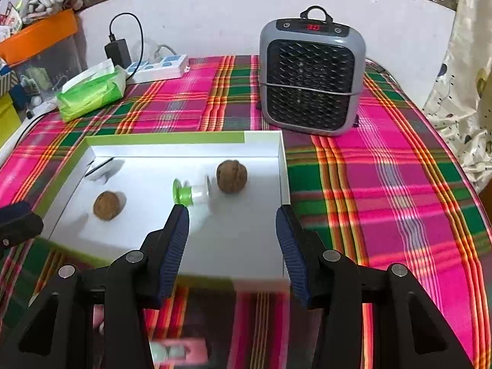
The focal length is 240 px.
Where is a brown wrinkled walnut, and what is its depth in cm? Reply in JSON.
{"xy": [230, 171], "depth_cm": 21.0}
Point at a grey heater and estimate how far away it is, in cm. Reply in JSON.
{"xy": [312, 62], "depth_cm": 21.7}
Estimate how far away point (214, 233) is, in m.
0.19
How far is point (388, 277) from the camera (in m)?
0.06
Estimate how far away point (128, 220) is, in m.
0.21
